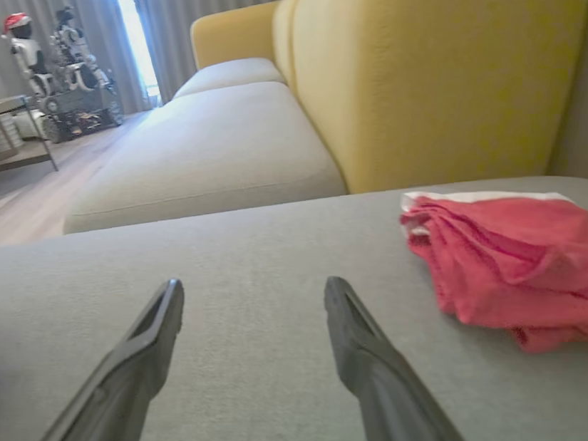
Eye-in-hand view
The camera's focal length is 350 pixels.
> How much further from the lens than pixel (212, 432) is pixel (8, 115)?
273.5 cm.
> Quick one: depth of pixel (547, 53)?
53.7 cm.
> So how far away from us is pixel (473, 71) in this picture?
53.6 cm.
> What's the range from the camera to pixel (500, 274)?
21.2 cm.
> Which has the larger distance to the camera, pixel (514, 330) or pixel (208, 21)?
Pixel (208, 21).
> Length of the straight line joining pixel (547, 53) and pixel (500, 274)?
47.3 cm.
